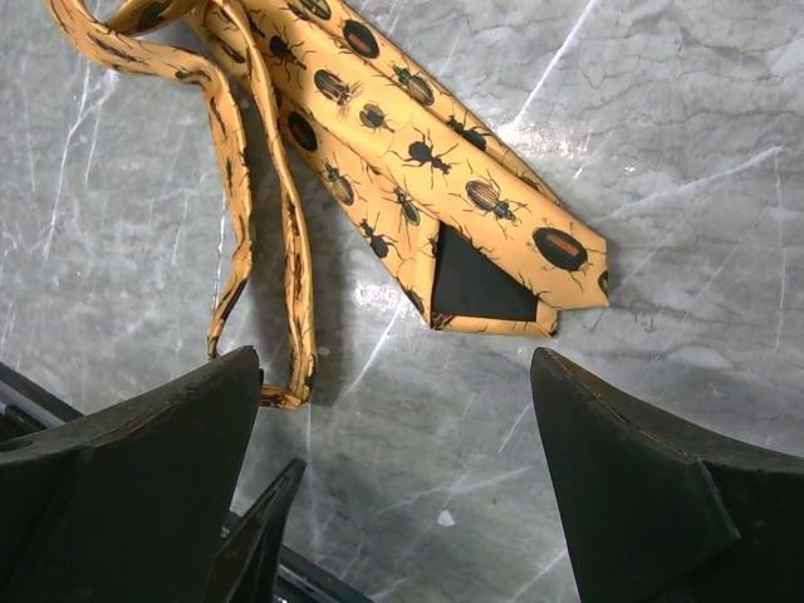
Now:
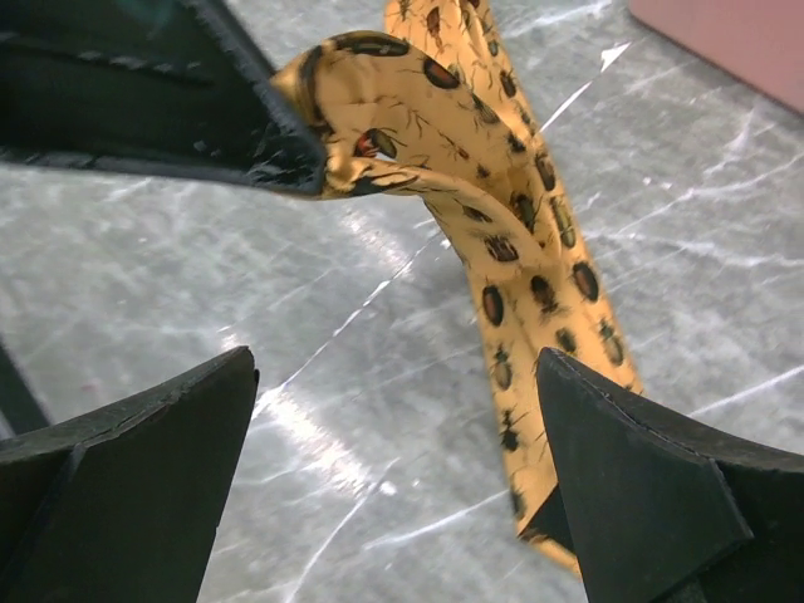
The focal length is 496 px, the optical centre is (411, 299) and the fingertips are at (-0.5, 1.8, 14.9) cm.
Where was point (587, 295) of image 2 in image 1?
[368, 54]
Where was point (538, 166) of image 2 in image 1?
out of view
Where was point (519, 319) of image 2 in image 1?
[324, 128]
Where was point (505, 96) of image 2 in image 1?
out of view
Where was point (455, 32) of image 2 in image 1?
out of view
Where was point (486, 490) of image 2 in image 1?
[390, 304]
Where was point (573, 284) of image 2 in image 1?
[350, 52]
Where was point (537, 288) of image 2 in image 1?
[320, 83]
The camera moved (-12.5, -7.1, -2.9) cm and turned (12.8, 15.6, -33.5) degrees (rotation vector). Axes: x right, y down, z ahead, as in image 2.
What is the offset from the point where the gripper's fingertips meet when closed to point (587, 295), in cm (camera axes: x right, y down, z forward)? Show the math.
In image 1: (368, 54)
Lens distortion: small
Without the rotation = (368, 54) rotated by (-12.8, -15.6, 33.5) degrees = (350, 150)
Shift in x = 350 - 587 = -237 px
Pixels from centre = 350 - 411 = -61 px
Depth = (focal length * move right - pixels from centre * move ahead) / shift = (496 * (-12.5) - (-61) * (-2.9)) / (-237) = (-6200 - 176.9) / (-237) = -6376.9 / (-237) = 26.9 cm
Right of the camera = (x - centre x) * depth / focal length = (587 - 411) * 26.9 / 496 = 9.5 cm
Down from the camera = (y - centre y) * depth / focal length = (295 - 299) * 26.9 / 496 = -0.2 cm
From the fingertips = (right, down, depth) - fingertips = (9.5, -0.2, 26.9) - (-0.5, 1.8, 14.9) = (10.0, -2.0, 12.0) cm
Is that point where the fingertips would close? no
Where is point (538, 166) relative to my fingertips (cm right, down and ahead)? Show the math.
In image 1: out of view, so can't triangulate
Estimated depth ~ 29.1 cm
Right of the camera = (x - centre x) * depth / focal length = (538 - 411) * 29.1 / 496 = 7.5 cm
Down from the camera = (y - centre y) * depth / focal length = (166 - 299) * 29.1 / 496 = -7.8 cm
From the fingertips = (right, down, depth) - fingertips = (7.5, -7.8, 29.1) - (-0.5, 1.8, 14.9) = (8.0, -9.6, 14.2) cm
Is that point where the fingertips would close? no
